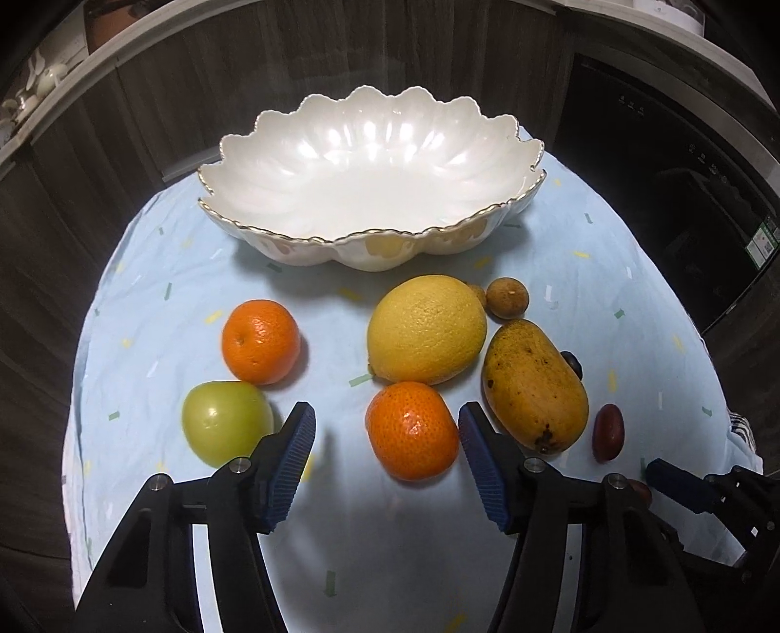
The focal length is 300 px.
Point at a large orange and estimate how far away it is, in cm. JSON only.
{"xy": [413, 431], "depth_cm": 10.9}
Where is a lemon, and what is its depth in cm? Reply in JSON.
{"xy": [429, 326], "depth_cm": 12.7}
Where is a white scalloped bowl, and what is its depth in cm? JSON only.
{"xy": [366, 181], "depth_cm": 25.9}
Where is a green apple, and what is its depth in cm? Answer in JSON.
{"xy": [225, 416], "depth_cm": 11.3}
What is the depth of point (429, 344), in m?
0.127
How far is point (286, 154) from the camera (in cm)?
26.1
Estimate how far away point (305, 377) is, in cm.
16.4
